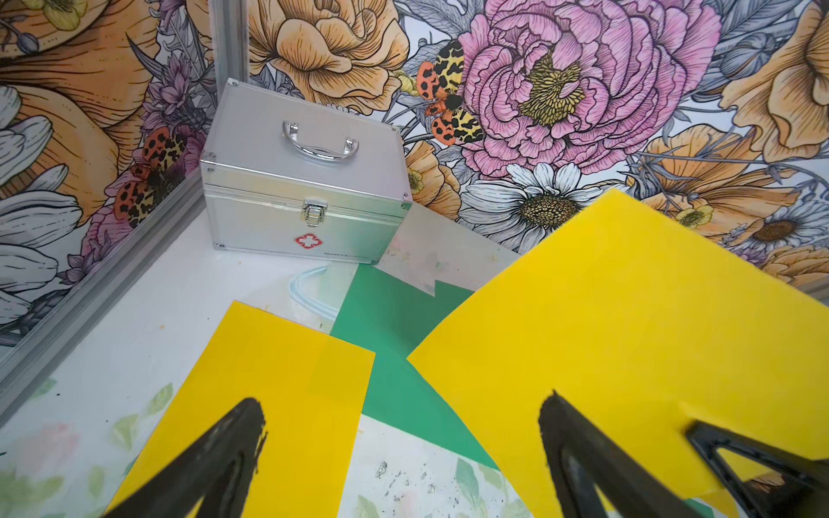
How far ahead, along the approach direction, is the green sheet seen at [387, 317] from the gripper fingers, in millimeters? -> 311 millimeters
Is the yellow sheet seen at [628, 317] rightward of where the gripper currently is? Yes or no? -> yes
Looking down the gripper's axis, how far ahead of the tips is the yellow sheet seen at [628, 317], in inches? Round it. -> 4 inches
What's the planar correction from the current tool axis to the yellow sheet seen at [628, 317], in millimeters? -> right by 159 millimeters and down by 45 millimeters
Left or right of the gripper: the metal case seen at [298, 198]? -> left
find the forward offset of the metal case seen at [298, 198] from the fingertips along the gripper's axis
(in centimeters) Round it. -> 29 centimeters
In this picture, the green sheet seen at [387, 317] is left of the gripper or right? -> left
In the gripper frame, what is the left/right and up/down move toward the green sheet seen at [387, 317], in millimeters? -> left by 30 millimeters and down by 213 millimeters
